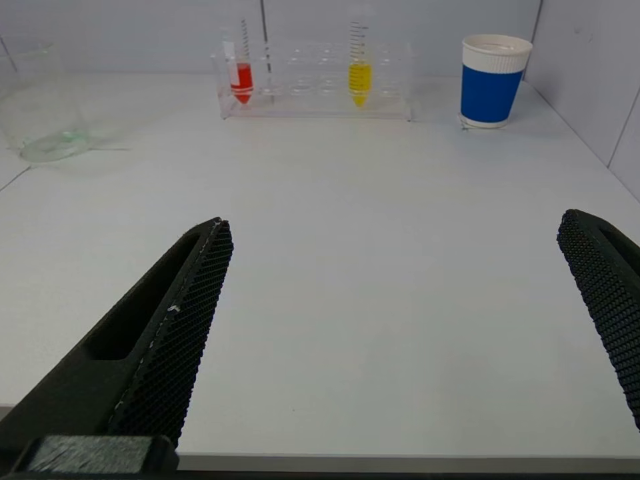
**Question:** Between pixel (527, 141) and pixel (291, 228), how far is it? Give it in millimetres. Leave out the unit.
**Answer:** 304

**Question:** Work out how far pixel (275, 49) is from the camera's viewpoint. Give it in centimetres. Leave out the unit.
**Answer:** 66.9

